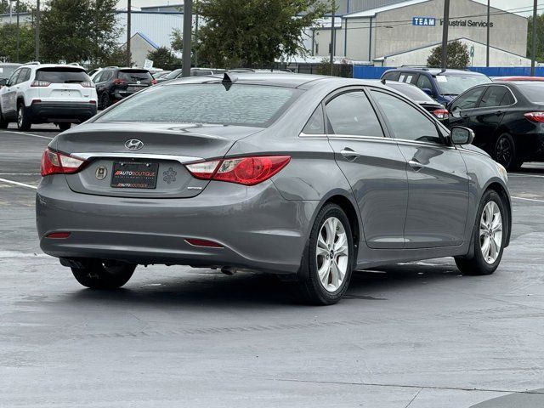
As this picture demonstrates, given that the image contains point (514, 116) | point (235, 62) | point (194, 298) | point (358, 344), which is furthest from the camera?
point (235, 62)

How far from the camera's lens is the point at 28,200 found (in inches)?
624

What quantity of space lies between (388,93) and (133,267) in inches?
87.2

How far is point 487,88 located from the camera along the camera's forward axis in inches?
991

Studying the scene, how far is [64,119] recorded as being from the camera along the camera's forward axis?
34500 millimetres

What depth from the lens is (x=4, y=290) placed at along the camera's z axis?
887 cm

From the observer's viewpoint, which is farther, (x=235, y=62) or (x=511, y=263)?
(x=235, y=62)

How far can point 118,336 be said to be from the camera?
7211 mm

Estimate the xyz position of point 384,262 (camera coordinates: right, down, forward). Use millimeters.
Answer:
(769, 398, 9172)

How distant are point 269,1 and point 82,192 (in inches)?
2216

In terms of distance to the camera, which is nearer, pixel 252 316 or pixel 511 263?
pixel 252 316

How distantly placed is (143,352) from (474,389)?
172 centimetres

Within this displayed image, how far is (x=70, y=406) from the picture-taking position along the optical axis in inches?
217

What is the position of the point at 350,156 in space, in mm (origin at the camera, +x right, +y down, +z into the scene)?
(512, -307, 8750)

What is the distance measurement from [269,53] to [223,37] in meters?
2.40

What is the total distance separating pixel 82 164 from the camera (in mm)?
8297

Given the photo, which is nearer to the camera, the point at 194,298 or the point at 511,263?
the point at 194,298

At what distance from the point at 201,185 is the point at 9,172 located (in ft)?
42.2

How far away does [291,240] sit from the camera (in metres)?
8.12

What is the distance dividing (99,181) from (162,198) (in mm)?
491

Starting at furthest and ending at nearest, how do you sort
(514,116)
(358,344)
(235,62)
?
(235,62) > (514,116) > (358,344)

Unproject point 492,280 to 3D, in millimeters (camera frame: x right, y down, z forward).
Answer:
(1670, 576, 10164)

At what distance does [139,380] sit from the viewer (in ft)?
19.9
